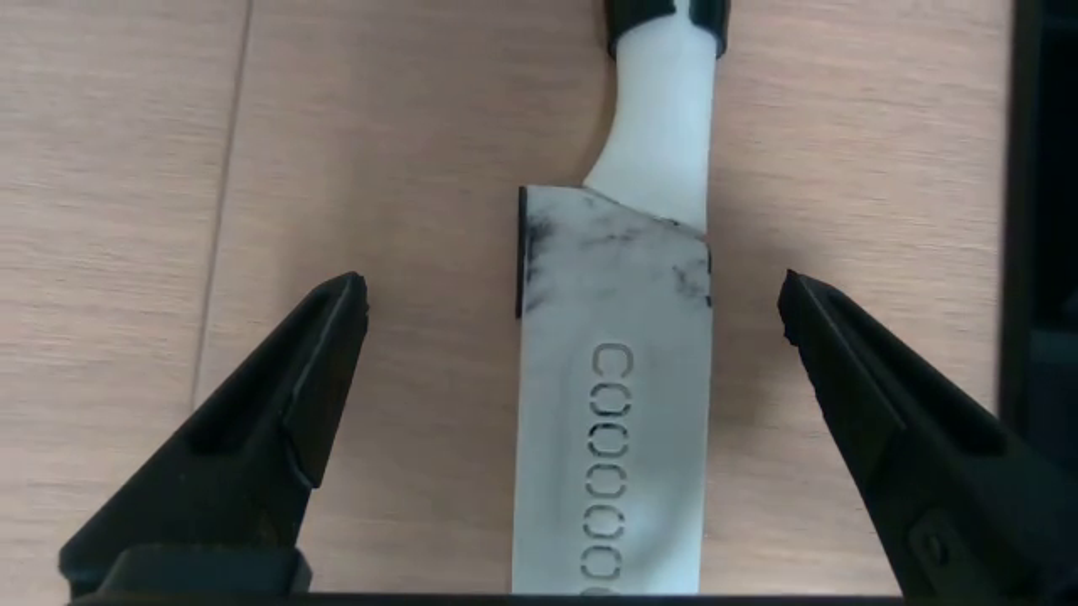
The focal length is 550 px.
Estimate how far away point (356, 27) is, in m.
0.16
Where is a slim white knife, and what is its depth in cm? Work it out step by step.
Position in the image: (615, 260)
Edge pixels: (519, 291), (709, 301)
Span in the image = √((709 - 519)² + (301 - 291)²) = 190 px
Real span ≈ 4.8 cm
Distance = focal length × real span / span in the image = 550 × 4.8 / 190 = 13.9 cm
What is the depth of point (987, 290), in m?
0.16
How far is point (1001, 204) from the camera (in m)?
0.17
